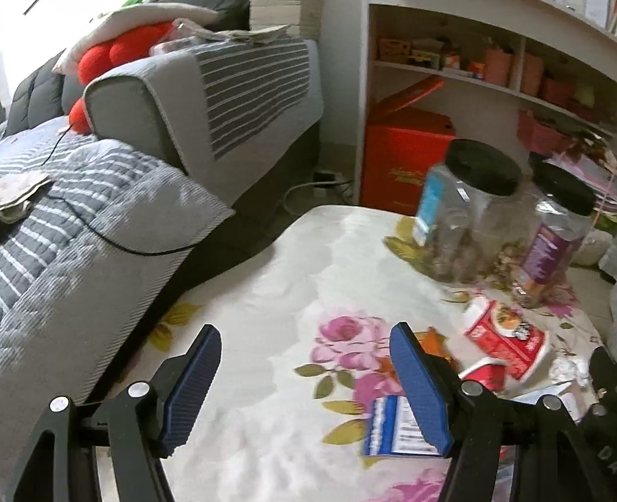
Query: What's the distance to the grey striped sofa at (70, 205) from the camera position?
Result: By my estimate, the grey striped sofa at (70, 205) is 27.0 centimeters from the camera.
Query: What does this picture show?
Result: It shows your gripper over a flower-patterned table with jars and packets on it, next to a sofa and a shelf unit.
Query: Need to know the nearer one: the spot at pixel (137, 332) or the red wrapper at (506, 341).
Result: Between the red wrapper at (506, 341) and the spot at pixel (137, 332), the nearer to the camera turns out to be the red wrapper at (506, 341).
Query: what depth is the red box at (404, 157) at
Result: The camera depth at the red box at (404, 157) is 78.5 centimeters.
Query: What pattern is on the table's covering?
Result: It has pink flowers with green leaves on a white background.
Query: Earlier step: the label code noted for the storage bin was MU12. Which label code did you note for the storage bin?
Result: MU12
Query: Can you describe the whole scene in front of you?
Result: A table with a floral covering stands in a living space, holding two clear jars with black lids and several small packets. A sofa with grey and striped covers is on the left, and a shelf unit filled with assorted items is at the back right. Black gripper fingers are visible along the lower part of the view.
